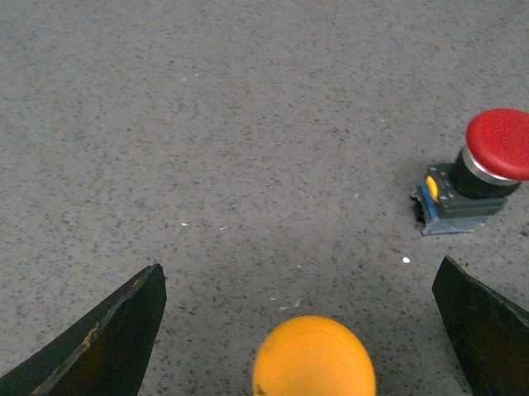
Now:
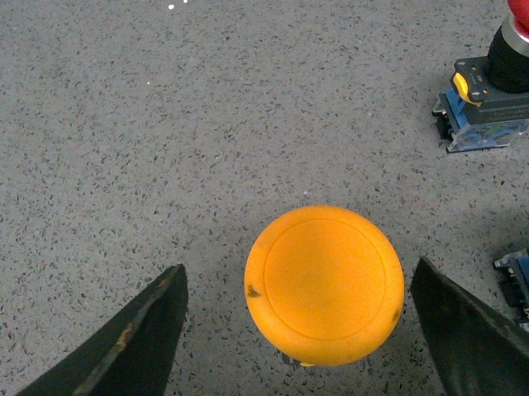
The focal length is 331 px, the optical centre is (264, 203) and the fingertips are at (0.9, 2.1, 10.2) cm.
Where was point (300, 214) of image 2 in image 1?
[298, 325]
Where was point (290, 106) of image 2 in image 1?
[288, 183]
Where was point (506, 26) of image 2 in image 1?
[465, 152]
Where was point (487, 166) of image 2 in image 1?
[454, 249]
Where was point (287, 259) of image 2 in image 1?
[287, 365]
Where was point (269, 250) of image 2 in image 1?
[274, 355]
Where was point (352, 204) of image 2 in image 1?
[339, 279]
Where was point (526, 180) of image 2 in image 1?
[486, 263]
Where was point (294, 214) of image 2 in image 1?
[294, 325]
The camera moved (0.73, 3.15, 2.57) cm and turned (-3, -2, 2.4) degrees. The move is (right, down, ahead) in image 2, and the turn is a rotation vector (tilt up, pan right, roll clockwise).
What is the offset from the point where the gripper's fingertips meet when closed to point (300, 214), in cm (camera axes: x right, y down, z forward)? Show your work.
Match in image 1: (298, 325)
Lens distortion: small
With the camera's turn undone = (298, 325) rotated by (3, 2, -2.4) degrees = (314, 304)
Parallax in y = 304 - 214 = 90 px
Pixels from centre = 304 - 203 = 101 px
Depth = (focal length * move down - pixels from centre * move ahead) / parallax = (331 * 3.15 - 101 * 2.57) / 90 = (1042.65 - 259.57) / 90 = 783.08 / 90 = 8.7 cm
Right of the camera = (x - centre x) * depth / focal length = (300 - 264) * 8.7 / 331 = 0.9 cm
Down from the camera = (y - centre y) * depth / focal length = (214 - 203) * 8.7 / 331 = 0.3 cm
From the fingertips = (right, down, depth) - fingertips = (0.9, 0.3, 8.7) - (0.9, 2.1, 10.2) = (0.0, -1.8, -1.5) cm
Between the fingers? no
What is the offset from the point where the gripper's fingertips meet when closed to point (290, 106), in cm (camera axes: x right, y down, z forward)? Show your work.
Match in image 1: (288, 183)
Lens distortion: small
With the camera's turn undone = (288, 183) rotated by (3, 2, -2.4) degrees = (299, 164)
Parallax in y = 164 - 106 = 58 px
Pixels from centre = 164 - 203 = -39 px
Depth = (focal length * move down - pixels from centre * move ahead) / parallax = (331 * 3.15 - (-39) * 2.57) / 58 = (1042.65 - (-100.23)) / 58 = 1142.88 / 58 = 19.7 cm
Right of the camera = (x - centre x) * depth / focal length = (290 - 264) * 19.7 / 331 = 1.5 cm
Down from the camera = (y - centre y) * depth / focal length = (106 - 203) * 19.7 / 331 = -5.8 cm
From the fingertips = (right, down, depth) - fingertips = (1.5, -5.8, 19.7) - (0.9, 2.1, 10.2) = (0.6, -7.9, 9.5) cm
Between the fingers? no
